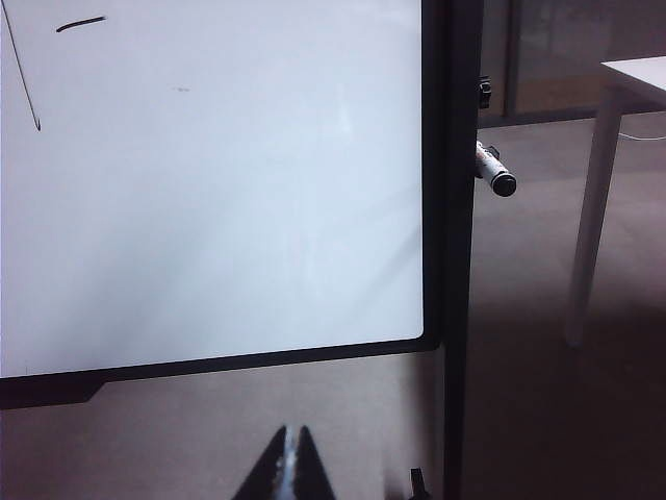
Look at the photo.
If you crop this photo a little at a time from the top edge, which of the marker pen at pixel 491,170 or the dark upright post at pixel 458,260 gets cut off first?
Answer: The marker pen.
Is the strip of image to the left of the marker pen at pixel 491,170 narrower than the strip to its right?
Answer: No.
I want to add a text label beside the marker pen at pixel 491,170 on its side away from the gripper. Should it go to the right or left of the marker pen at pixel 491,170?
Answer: Right.
